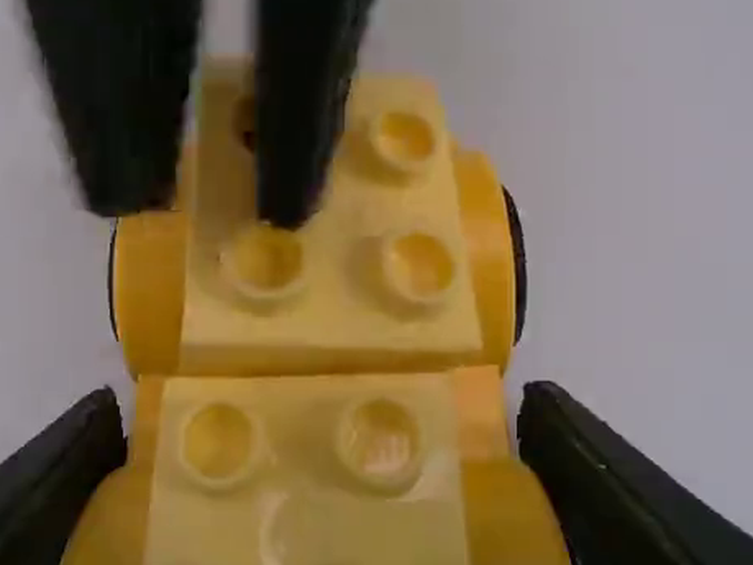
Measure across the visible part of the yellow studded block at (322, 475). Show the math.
Physical span ~ 3.0 cm
Edge pixels: (153, 475), (460, 475)
Span in the image = 460 - 153 = 307 px
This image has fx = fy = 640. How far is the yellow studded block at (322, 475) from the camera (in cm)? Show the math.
Depth = focal length * physical span / span in the image = 640 * 3.0 / 307 = 6.3 cm
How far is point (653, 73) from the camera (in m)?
0.148
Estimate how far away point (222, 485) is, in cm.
6.1
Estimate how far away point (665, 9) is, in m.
0.159
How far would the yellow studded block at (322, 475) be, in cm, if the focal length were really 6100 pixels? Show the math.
Depth = focal length * physical span / span in the image = 6100 * 3.0 / 307 = 59.6 cm
